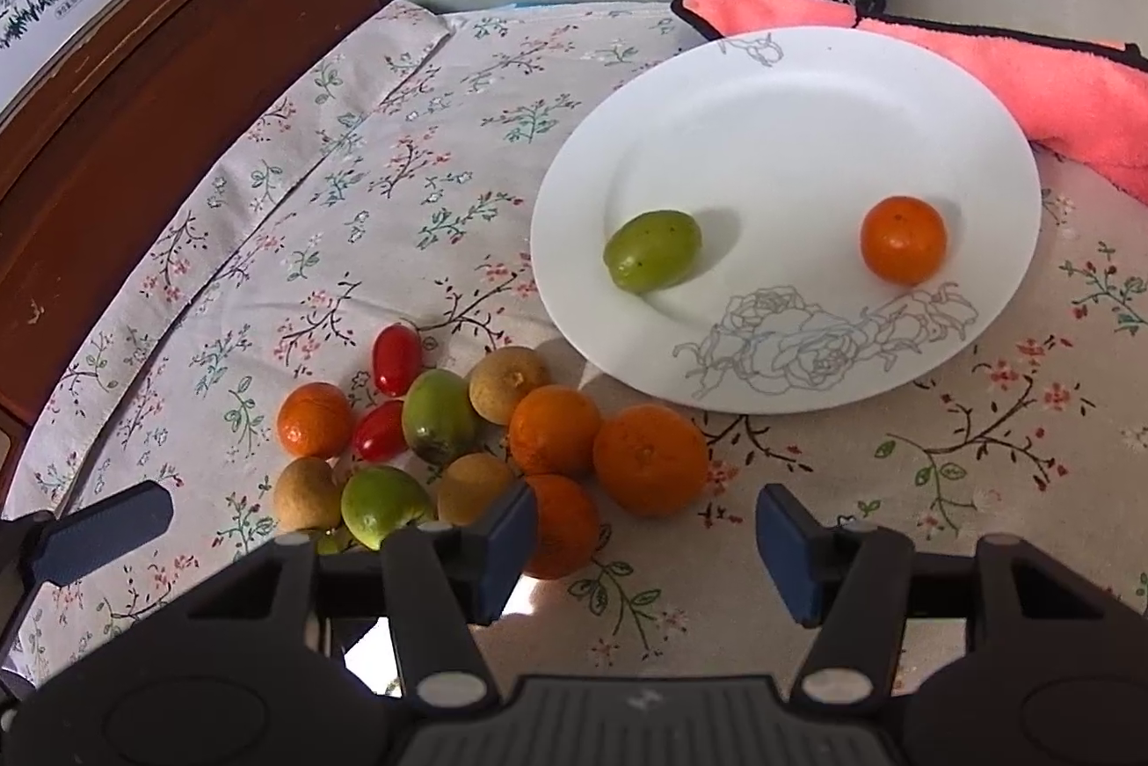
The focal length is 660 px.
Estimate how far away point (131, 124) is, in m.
0.305
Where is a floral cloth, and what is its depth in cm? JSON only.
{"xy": [1114, 425], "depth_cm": 17.2}
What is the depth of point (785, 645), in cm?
16.6
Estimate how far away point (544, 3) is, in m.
0.444
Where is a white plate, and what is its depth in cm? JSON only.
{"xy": [772, 134], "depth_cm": 27.0}
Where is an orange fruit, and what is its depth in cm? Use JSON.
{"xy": [650, 452], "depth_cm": 18.2}
